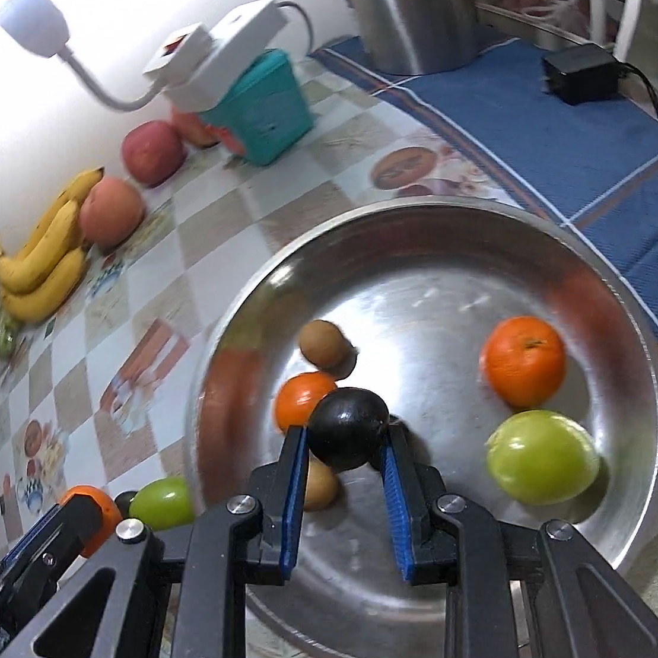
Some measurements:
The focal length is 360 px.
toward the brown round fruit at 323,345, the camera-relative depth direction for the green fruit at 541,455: farther
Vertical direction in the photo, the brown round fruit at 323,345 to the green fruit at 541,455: down.
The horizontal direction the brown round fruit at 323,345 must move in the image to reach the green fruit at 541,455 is right.
